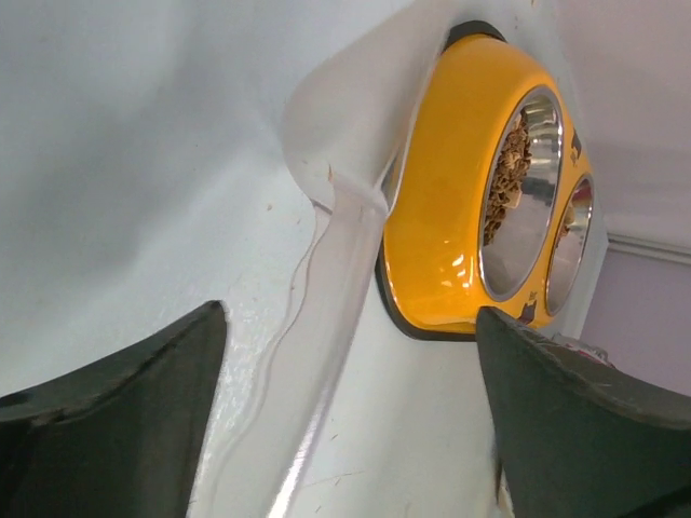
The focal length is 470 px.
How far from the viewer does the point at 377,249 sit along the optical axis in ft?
0.849

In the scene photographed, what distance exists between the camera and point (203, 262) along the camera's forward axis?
0.566 ft

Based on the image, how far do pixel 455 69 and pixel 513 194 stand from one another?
109 millimetres

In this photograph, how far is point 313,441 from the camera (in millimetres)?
258

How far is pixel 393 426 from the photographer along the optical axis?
0.334m

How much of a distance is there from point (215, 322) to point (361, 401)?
174 mm

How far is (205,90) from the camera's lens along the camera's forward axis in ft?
0.515

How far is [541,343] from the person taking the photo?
0.106 metres

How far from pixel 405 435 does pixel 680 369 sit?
770mm

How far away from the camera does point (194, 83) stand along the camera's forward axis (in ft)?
0.503

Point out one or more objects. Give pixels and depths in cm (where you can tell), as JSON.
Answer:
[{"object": "clear plastic scoop", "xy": [335, 214]}, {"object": "bowl", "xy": [438, 216], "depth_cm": 24.8}]

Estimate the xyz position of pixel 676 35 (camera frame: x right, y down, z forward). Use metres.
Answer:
(0.281, -0.190, 0.382)

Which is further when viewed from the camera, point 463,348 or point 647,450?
point 463,348

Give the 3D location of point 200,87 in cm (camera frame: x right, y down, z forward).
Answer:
(-4.8, -5.7, 15.5)

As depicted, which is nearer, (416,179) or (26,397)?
(26,397)

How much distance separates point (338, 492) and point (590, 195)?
35.7 centimetres

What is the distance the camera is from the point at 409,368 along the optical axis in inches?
13.03

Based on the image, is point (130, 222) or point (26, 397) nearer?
point (26, 397)
